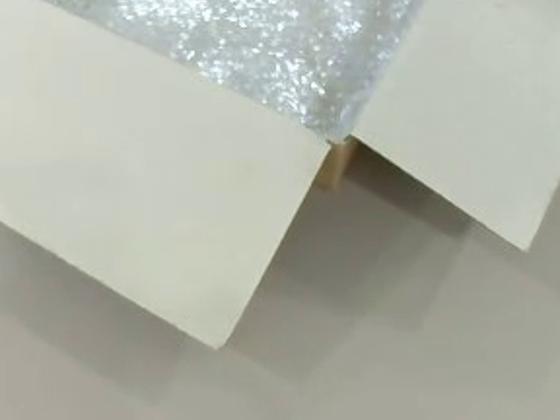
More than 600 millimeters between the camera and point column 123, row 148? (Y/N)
N

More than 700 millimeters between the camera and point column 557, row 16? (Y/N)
N

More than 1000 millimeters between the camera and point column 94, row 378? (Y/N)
N

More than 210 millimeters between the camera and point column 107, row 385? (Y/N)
Y

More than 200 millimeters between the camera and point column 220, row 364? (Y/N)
Y

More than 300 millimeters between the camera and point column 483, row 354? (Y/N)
Y

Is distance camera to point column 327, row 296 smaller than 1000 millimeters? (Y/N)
Y

